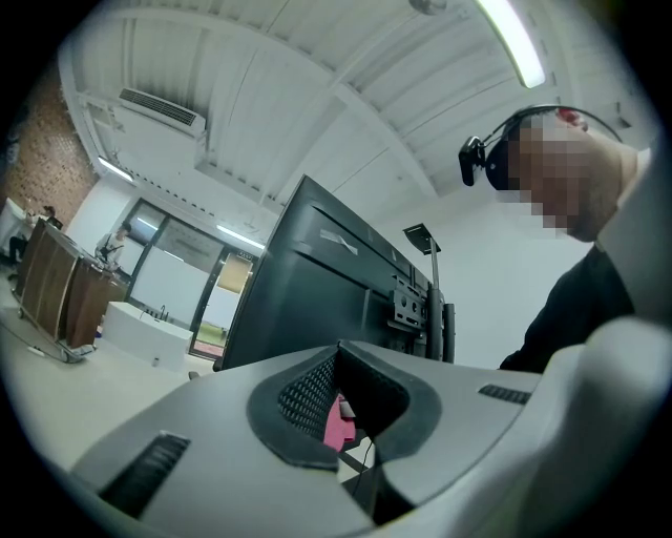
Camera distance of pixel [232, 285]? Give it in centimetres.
~316.8 centimetres
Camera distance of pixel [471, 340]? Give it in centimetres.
~83.0 centimetres
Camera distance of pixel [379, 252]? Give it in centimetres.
~53.6 centimetres
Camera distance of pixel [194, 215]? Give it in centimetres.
~251.0 centimetres
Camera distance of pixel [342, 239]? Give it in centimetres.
~42.6 centimetres
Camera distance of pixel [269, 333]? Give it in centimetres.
~25.6 centimetres
